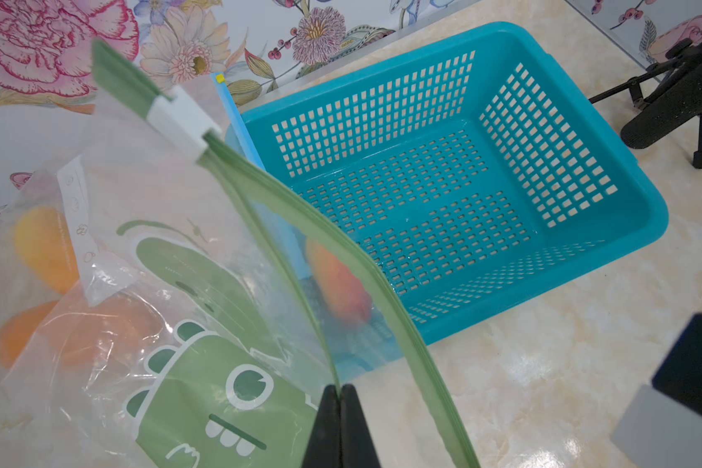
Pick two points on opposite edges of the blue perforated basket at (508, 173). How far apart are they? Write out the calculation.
True size ≈ 26.2 cm
Edges: (402, 54), (516, 305)
Apparent size = sqrt((516 - 402)^2 + (305 - 54)^2) = 276 px
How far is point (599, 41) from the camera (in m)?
0.439
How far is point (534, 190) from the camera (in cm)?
33.4
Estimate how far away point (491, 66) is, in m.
0.334
